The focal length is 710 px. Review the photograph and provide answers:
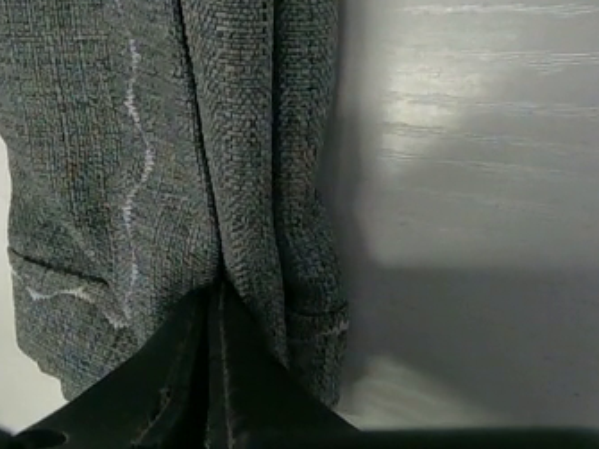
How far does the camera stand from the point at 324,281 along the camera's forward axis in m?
0.138

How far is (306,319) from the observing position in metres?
0.140

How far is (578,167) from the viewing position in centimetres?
10.7

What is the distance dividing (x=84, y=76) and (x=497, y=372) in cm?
10.2

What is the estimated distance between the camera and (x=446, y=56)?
0.364 feet

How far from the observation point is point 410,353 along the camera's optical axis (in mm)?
141

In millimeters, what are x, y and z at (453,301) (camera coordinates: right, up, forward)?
(27, -14, 130)

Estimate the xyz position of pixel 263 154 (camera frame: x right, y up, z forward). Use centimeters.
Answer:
(-0.6, 1.2, 12.4)

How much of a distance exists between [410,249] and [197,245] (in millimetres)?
41

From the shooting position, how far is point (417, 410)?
0.477 ft

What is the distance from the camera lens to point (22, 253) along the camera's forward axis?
191mm

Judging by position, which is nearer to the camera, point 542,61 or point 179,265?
point 542,61

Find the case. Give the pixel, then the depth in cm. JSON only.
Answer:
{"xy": [134, 49], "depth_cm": 13.5}

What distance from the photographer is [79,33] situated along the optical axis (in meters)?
0.145

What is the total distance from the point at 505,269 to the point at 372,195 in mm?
26

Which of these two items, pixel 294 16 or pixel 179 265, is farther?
pixel 179 265

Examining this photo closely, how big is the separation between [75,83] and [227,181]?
50 millimetres

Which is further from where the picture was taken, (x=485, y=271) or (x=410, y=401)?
(x=410, y=401)
